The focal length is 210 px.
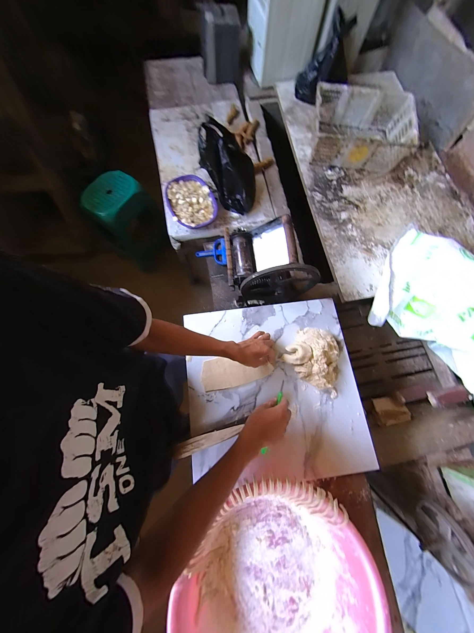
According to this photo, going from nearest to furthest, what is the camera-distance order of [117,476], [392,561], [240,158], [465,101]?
[117,476] → [240,158] → [465,101] → [392,561]

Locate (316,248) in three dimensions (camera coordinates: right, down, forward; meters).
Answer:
(0.377, -0.321, 1.007)

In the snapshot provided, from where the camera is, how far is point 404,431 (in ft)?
2.80

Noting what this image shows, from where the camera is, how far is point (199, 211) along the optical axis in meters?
1.00

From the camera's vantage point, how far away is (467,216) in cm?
105.0

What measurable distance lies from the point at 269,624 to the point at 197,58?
8.477ft

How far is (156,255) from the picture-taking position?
158.3cm

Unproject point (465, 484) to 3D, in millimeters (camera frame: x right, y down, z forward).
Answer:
(693, 509, 643)

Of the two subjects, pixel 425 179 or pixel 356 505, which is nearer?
pixel 356 505

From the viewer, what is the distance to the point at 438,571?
119.2 centimetres

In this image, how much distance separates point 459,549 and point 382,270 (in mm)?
938

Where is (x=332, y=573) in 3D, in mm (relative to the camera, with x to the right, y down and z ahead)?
(226, 609, 503)

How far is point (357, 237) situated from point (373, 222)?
0.13 meters

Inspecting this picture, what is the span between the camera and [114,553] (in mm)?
240

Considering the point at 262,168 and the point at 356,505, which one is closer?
the point at 356,505

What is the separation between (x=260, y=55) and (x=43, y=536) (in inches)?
76.00

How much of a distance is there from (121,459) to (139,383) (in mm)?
133

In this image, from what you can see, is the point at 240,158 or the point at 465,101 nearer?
the point at 240,158

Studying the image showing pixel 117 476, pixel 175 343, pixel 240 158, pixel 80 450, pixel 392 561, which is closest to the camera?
pixel 80 450

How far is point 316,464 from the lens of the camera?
569mm

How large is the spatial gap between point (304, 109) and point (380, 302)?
1.22 metres

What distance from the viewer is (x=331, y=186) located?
1.09m

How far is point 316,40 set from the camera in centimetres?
112.4
